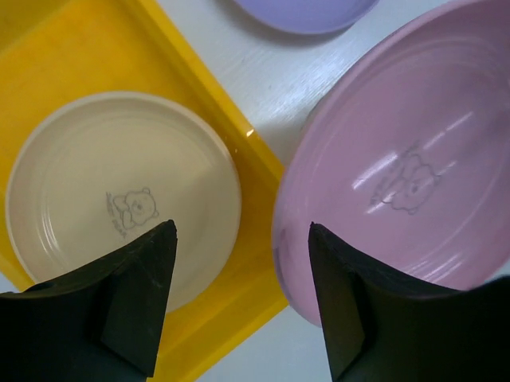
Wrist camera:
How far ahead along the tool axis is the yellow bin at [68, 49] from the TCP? ~22.0 cm
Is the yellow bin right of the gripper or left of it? left
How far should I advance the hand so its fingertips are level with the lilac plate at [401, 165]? ~4.4 cm
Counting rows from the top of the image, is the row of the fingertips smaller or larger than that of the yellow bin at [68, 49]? larger
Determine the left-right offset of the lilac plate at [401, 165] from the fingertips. 9.0 cm to the right
